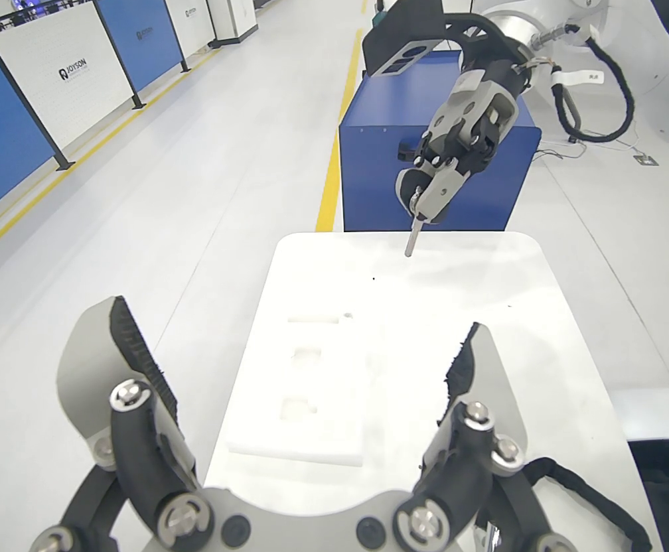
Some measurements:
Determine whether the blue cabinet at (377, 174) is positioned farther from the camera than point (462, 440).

Yes.

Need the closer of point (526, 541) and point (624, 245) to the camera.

Looks like point (526, 541).

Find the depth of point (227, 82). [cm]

That's 387.7 cm.

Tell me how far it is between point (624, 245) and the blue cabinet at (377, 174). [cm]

Roughly 153.1 cm in a straight line.

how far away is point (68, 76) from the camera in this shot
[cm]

I'd say 278.7 cm.

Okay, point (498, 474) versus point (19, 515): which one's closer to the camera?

Point (498, 474) is closer.

